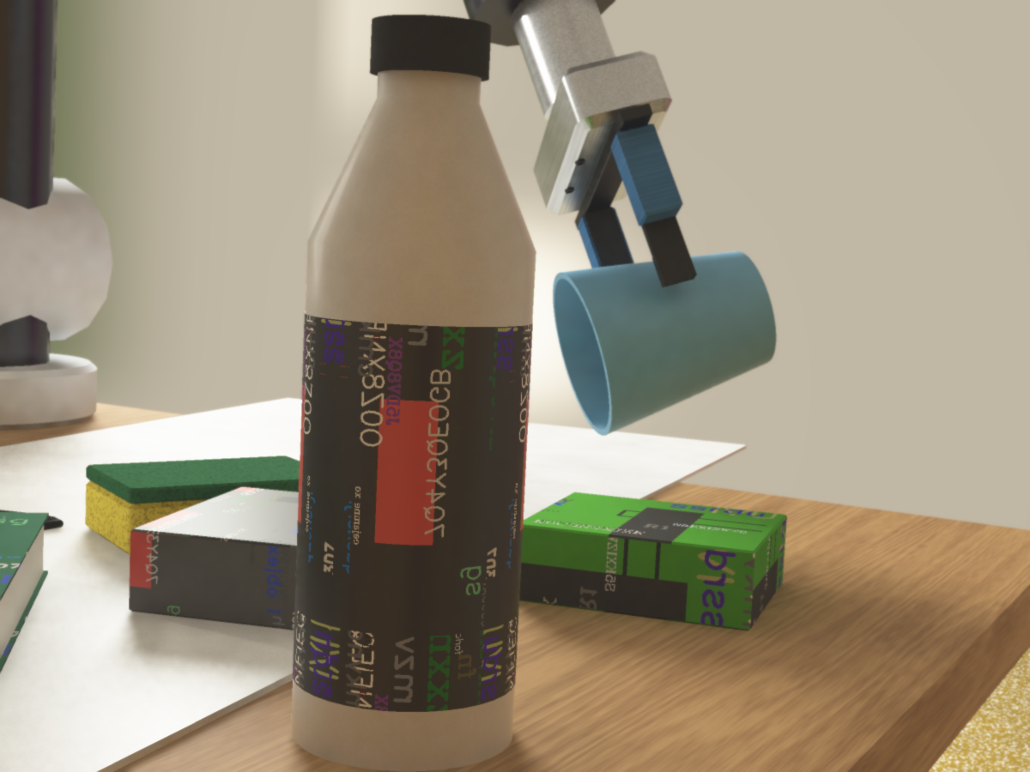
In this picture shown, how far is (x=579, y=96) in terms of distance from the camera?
0.665 m

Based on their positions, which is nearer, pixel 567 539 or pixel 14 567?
pixel 14 567

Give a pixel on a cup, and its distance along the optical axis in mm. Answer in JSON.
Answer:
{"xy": [658, 334], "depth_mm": 661}

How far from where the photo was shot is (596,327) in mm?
653

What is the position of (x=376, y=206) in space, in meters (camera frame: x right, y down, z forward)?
(-0.033, -0.043, 0.349)

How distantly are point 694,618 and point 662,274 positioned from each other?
20.0 centimetres

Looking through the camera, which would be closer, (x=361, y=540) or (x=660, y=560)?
(x=361, y=540)

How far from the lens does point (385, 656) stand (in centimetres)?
35.4

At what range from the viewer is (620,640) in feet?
1.582

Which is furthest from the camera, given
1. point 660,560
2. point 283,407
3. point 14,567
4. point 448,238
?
point 283,407

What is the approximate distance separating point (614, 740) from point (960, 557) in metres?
0.304

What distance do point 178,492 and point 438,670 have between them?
23.4cm

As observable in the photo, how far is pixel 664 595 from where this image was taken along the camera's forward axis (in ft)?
1.668

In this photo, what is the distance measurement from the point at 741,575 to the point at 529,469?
31.1 centimetres

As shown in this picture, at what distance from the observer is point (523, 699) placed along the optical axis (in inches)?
16.40

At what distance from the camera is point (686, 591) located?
50.6cm

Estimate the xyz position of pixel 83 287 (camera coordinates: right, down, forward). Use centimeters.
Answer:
(-27.1, -6.2, 92.0)

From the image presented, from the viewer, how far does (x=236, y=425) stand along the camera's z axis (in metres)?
0.914
